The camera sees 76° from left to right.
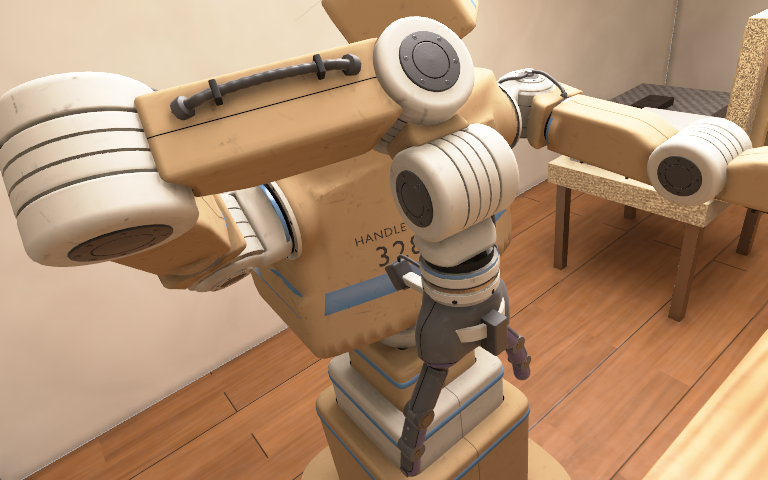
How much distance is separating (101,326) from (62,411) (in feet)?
1.006

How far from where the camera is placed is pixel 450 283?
34.7 cm

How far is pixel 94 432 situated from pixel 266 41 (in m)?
1.427

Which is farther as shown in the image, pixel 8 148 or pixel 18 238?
pixel 18 238

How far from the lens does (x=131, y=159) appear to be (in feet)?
0.843

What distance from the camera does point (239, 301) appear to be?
1.846 m

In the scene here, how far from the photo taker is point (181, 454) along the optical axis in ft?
5.144

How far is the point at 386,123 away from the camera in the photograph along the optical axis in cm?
30.6

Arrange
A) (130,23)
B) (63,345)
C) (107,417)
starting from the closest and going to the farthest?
(130,23) → (63,345) → (107,417)

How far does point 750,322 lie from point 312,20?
181.1cm

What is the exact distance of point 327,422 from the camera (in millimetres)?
1015

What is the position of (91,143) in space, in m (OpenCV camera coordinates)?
(-0.148, -0.049, 0.249)

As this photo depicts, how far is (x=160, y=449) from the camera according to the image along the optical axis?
159.6 cm

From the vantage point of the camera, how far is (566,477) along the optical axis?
3.670ft

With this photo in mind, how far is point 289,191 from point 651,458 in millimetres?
1303

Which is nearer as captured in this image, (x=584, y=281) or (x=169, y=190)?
(x=169, y=190)

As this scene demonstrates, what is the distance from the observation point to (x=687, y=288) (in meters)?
1.665

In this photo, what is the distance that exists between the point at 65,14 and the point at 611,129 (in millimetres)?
1324

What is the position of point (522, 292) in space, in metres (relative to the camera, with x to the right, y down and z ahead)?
(0.562, 0.213, 2.000)

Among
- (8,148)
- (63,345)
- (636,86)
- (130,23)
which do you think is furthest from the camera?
(636,86)

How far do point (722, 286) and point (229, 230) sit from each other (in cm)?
198.6

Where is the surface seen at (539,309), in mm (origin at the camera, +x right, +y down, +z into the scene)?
(599, 268, 1900)

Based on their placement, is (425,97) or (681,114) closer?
(425,97)
